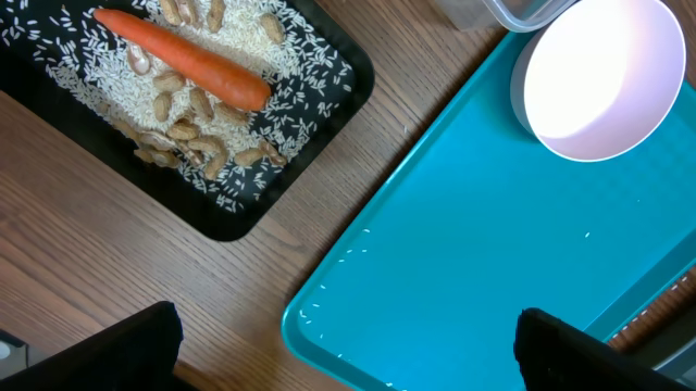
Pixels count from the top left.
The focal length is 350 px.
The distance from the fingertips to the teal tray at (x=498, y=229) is 28.3 centimetres.
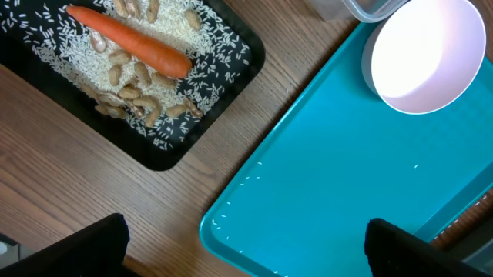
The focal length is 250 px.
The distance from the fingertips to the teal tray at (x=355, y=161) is 28.4 centimetres.
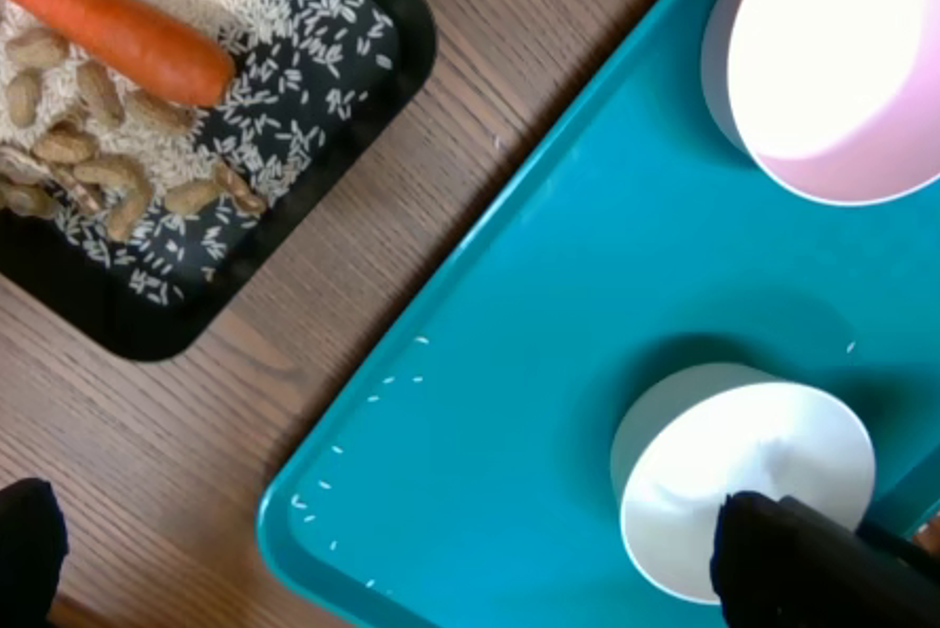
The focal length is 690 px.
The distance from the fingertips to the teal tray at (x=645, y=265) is 26.4 centimetres.
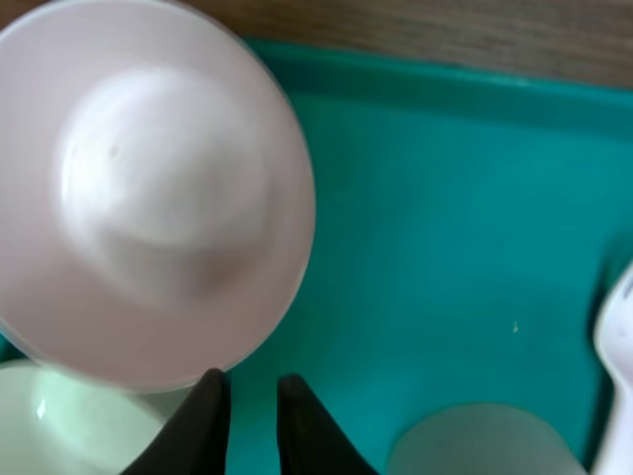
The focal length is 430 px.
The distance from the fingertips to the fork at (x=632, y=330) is 15.1 centimetres.
